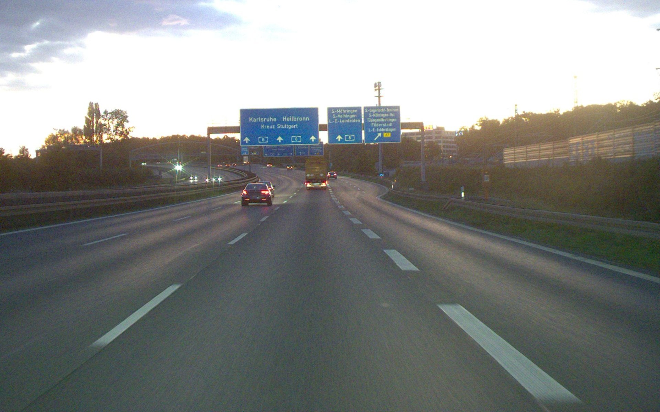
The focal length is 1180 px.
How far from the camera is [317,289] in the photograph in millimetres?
16558

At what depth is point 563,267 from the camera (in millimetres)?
20924

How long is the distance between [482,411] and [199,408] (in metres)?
1.88

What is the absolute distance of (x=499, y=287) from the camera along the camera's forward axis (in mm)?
16859

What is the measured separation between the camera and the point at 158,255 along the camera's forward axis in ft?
77.6

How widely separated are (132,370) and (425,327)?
153 inches

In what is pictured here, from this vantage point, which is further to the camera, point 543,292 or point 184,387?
point 543,292

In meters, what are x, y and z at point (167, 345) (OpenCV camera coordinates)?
(-1.48, 1.32, 10.86)

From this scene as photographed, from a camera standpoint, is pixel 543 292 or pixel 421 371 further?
pixel 543 292

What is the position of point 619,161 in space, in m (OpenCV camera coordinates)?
(19.35, -2.66, 78.03)

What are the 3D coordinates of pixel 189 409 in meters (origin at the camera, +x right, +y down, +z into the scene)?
(-0.91, 1.36, 7.78)

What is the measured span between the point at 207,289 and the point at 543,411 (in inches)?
365

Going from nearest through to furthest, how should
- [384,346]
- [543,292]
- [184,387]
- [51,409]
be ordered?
[51,409], [184,387], [384,346], [543,292]

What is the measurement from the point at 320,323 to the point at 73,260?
1092 centimetres

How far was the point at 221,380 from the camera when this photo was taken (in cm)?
903

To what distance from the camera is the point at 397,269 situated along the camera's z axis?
20328 mm

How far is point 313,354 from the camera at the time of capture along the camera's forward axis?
1029 cm

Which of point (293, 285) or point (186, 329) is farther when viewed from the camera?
point (293, 285)

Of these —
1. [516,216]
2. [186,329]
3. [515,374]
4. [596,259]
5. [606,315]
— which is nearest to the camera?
[515,374]

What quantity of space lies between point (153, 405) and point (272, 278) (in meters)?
10.1

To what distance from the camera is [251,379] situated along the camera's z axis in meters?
9.04

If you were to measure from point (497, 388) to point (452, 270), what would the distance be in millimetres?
11366

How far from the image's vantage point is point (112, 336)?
1152cm
